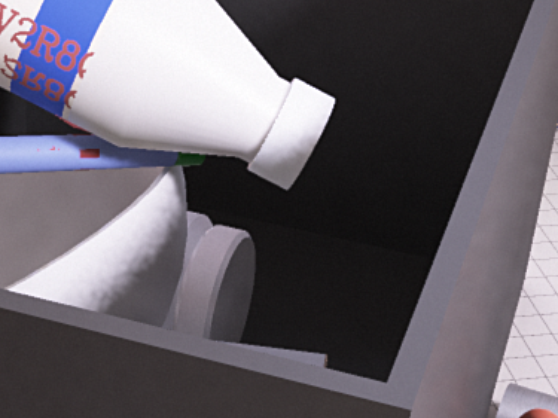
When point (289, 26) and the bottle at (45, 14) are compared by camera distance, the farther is point (289, 26).
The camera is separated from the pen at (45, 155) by 38 centimeters.
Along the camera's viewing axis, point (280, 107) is 38 centimeters out.
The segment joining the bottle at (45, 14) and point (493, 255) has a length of 14 centimeters.
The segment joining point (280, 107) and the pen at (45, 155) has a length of 7 centimeters.
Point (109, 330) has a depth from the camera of 21 centimeters.
